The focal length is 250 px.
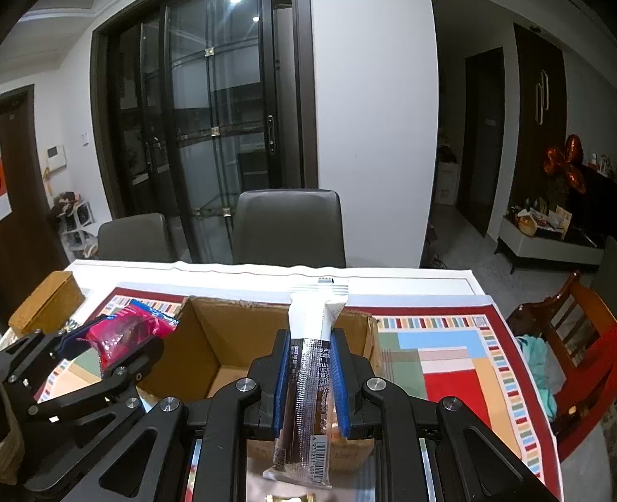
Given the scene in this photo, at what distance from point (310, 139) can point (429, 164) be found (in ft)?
1.978

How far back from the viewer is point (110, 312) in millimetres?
487

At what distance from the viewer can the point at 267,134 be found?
124.6 centimetres

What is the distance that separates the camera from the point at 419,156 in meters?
1.112

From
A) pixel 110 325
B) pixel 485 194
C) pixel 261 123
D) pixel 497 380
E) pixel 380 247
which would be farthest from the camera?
pixel 485 194

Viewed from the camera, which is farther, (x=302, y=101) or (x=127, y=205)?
(x=127, y=205)

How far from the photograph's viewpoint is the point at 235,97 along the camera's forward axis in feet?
3.858

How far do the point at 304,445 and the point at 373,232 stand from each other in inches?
52.41

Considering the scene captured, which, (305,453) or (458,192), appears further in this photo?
(458,192)

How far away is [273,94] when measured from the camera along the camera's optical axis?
1134 mm

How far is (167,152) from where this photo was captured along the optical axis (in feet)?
4.421

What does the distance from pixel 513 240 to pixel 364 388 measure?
2378 mm

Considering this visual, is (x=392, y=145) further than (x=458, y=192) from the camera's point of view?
No

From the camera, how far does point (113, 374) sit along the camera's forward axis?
3.71 inches

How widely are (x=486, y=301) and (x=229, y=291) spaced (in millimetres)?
594

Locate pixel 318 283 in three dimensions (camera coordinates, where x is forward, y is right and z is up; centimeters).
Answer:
(13.0, 0.5, -1.6)

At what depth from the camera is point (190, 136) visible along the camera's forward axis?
51.50 inches

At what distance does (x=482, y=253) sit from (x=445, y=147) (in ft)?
5.621

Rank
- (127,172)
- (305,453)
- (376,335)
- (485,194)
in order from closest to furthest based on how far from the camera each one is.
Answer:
(305,453) → (376,335) → (127,172) → (485,194)

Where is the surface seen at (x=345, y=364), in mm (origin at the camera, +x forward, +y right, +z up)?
(85, 13, -40)

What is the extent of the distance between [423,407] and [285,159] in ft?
4.535

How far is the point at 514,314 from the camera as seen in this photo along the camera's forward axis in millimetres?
501

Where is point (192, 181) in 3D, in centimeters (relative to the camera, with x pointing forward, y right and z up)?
(146.6, -73.7, 44.9)
